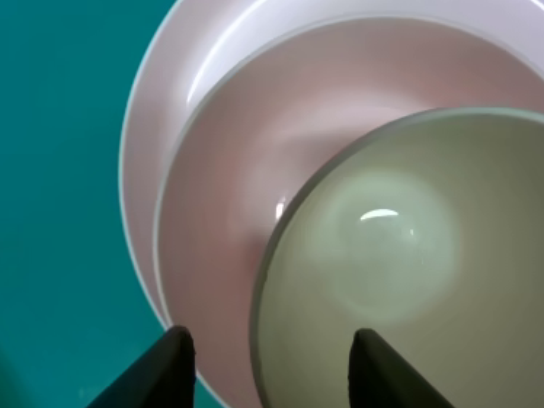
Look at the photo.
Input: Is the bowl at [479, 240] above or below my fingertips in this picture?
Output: The bowl at [479, 240] appears above the fingertips in the picture.
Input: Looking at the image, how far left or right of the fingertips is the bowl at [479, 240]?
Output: About 2.5 in right, I think.
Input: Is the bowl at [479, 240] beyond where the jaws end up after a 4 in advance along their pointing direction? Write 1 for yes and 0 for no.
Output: 0
